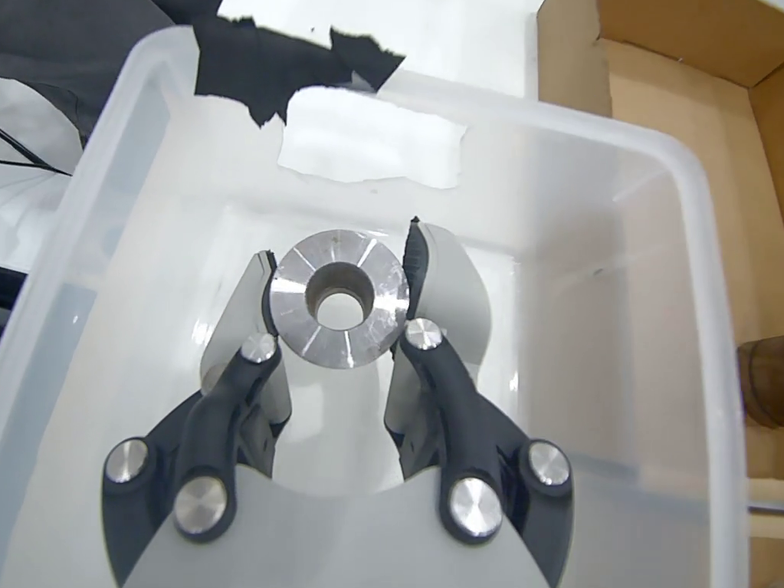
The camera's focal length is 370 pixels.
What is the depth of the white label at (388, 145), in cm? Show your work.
Actual span ≈ 7.0 cm
Edges: (287, 124), (460, 160)
Span in pixels = √((460 − 287)² + (160 − 124)²) = 177 px
Distance = focal length × actual span ÷ span in pixels = 370 × 7.0 ÷ 177 = 14.6 cm
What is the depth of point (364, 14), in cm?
26.8
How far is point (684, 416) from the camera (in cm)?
10.4
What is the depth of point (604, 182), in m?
0.14
